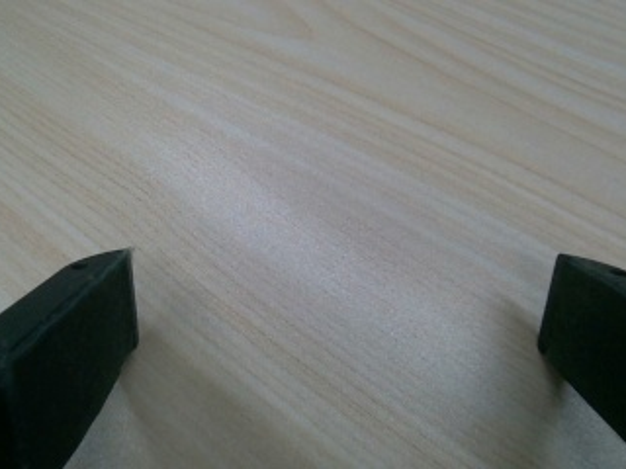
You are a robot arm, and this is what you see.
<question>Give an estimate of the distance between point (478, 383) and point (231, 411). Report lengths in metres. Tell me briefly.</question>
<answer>Going straight from point (478, 383) to point (231, 411) covers 0.05 metres.</answer>
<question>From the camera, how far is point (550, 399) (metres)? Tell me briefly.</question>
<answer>Point (550, 399) sits 0.09 metres from the camera.</answer>
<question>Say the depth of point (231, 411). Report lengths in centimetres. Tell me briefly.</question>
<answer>From the lens, point (231, 411) is about 9 centimetres away.</answer>
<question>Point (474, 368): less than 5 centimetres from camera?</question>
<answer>No</answer>
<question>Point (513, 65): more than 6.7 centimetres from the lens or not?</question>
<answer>Yes</answer>
